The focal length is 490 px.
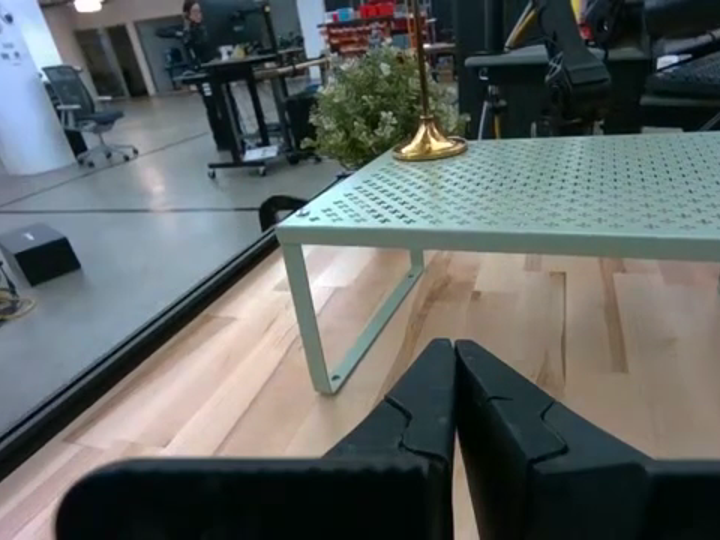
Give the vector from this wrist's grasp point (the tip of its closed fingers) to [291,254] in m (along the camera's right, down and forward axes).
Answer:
(-0.065, -0.030, 0.214)

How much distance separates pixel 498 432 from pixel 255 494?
0.141 ft

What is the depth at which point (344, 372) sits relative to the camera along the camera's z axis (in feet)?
1.34

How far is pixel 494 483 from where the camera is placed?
0.07m

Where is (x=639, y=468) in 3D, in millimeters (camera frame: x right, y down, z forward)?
(21, 15, 34)

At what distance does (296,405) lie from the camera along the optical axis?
1.275 ft

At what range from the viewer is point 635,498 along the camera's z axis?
0.113 ft

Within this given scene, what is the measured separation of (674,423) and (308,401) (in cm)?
26.6

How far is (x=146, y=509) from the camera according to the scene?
3.8 cm

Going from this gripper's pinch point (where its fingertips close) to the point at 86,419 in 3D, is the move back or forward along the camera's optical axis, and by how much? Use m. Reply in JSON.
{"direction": "forward", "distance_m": 0.331}

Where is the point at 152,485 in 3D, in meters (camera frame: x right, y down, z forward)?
(-0.015, 0.016, 0.037)

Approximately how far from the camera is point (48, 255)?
97.44 inches

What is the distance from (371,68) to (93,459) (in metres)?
0.51

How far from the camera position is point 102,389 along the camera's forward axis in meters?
0.47

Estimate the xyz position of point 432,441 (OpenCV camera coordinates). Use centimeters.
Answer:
(0.9, 2.2, 6.1)

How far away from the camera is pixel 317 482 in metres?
0.04

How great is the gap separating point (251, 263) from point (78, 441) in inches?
11.10

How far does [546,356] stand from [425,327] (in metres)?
0.11

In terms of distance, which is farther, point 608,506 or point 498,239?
point 498,239

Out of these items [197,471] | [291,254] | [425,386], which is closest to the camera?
[197,471]

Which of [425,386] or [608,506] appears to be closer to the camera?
[608,506]

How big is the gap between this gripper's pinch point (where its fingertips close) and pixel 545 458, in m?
0.05

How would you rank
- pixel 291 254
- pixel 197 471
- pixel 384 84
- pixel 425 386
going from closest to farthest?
pixel 197 471 < pixel 425 386 < pixel 291 254 < pixel 384 84

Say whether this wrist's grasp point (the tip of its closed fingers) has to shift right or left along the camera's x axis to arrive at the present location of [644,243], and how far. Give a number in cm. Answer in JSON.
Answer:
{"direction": "right", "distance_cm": 11.9}

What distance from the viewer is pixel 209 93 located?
10.989ft

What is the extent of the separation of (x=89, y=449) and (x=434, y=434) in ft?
1.38
